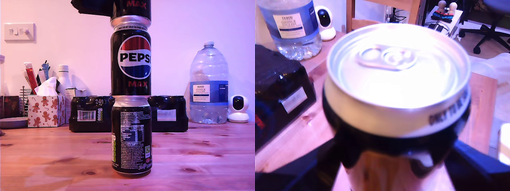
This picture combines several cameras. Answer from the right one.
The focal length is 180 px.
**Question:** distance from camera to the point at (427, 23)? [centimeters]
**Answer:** 164.4

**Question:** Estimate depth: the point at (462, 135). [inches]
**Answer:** 17.4

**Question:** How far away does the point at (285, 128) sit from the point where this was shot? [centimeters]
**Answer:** 43.1

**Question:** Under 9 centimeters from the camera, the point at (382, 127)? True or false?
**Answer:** true

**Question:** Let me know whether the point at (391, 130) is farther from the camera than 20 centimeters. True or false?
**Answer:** false

